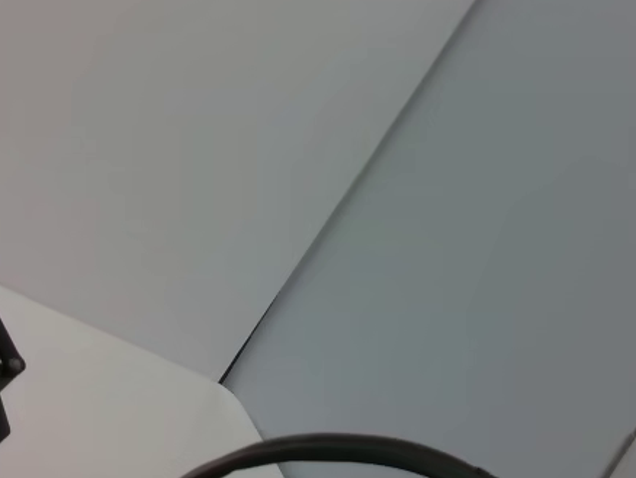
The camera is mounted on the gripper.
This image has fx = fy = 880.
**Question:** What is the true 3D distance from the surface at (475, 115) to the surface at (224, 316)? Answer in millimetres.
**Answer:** 301 mm

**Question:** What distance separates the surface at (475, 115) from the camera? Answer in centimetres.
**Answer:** 75.8 cm

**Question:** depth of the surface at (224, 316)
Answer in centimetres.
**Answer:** 84.1 cm

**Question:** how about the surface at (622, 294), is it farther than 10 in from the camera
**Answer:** yes

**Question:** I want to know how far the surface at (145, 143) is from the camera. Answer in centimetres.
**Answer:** 75.0 cm

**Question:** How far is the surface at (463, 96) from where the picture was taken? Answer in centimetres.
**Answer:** 78.1 cm

